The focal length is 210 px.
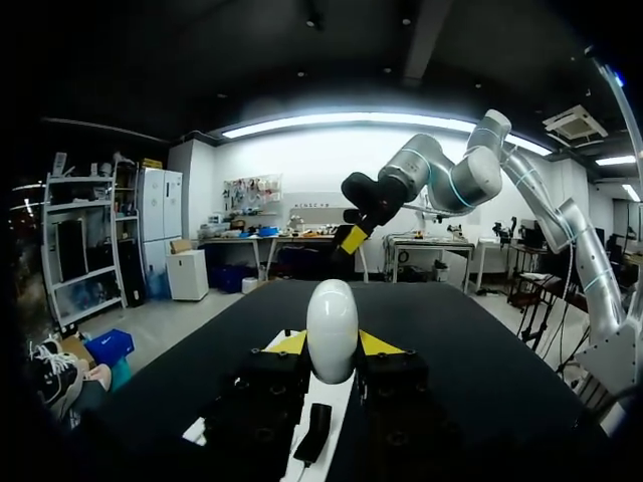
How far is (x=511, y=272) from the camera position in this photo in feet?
8.854

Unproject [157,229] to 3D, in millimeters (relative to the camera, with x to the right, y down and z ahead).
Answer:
(-2640, -346, 2288)

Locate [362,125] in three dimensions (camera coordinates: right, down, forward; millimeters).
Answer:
(408, -2017, 2892)

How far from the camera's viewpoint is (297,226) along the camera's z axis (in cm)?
312.4

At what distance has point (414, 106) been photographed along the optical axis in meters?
2.384

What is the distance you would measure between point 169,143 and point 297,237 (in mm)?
3231

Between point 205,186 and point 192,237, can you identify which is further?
point 205,186

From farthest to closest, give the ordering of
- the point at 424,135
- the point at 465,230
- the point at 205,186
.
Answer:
the point at 205,186
the point at 465,230
the point at 424,135

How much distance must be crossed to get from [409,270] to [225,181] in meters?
3.423

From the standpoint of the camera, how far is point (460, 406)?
18.7cm

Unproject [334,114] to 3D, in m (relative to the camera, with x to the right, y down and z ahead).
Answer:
(-0.030, -1.847, 2.408)

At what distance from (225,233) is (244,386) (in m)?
3.370

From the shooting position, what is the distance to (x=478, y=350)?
0.980 feet

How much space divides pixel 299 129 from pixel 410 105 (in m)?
1.777

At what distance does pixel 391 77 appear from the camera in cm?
220.6

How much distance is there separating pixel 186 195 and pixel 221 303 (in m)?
1.994

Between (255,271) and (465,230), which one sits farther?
(255,271)

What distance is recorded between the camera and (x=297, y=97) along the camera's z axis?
2.470m

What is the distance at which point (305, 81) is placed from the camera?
235.4 cm

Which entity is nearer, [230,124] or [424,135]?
[424,135]

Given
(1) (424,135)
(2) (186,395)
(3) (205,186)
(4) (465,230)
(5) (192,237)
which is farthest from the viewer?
(3) (205,186)

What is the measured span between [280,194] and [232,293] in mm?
1671

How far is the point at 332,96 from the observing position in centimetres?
243.0
